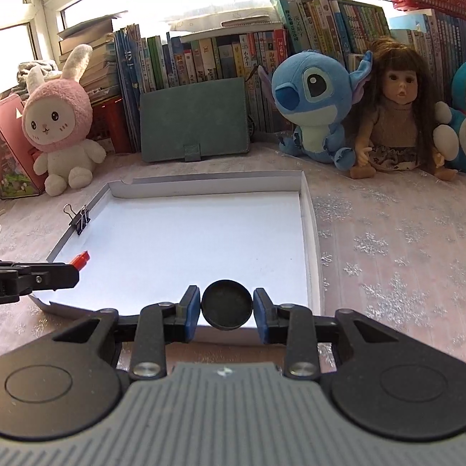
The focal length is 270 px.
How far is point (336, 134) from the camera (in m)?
0.377
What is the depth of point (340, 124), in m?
0.381
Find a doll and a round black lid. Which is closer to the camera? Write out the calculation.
Doll: at (394, 118), depth ≈ 35.0 cm
Round black lid: at (227, 305), depth ≈ 14.7 cm
Depths: 14.7 < 35.0
Closer: round black lid
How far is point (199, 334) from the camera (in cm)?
19.9
